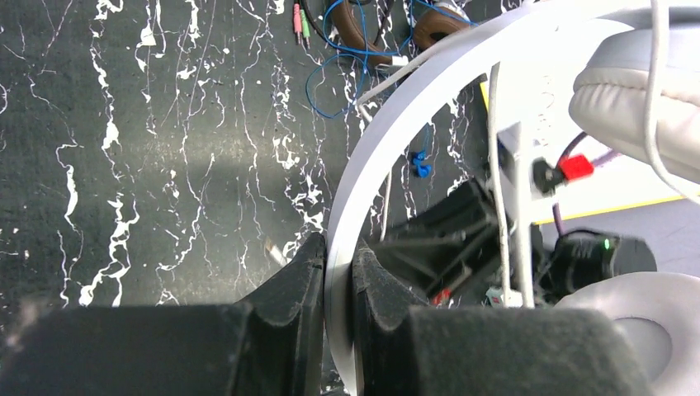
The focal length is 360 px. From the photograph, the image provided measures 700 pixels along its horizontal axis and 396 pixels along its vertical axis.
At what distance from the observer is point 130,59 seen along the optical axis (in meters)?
0.36

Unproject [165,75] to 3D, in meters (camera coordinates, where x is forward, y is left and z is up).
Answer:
(0.379, 0.191, 0.135)

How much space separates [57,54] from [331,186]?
0.32 metres

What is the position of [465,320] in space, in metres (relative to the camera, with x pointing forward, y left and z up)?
(0.033, -0.011, -0.011)

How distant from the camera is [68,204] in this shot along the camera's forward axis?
0.34 metres

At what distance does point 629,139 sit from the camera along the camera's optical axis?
0.347 ft

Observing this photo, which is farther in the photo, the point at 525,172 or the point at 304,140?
the point at 304,140

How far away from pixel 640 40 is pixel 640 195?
601 mm

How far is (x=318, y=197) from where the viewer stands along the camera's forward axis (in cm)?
47.4

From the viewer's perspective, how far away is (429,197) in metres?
0.57

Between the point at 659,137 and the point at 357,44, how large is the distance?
0.42m

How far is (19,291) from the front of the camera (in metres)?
0.33

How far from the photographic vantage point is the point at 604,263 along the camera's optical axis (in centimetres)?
26.4

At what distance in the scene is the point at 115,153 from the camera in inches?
14.16

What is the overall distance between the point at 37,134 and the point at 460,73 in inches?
15.59

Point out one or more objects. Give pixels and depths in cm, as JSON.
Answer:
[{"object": "headband", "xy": [389, 141], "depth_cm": 10.0}]

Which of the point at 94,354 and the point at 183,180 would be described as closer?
the point at 94,354
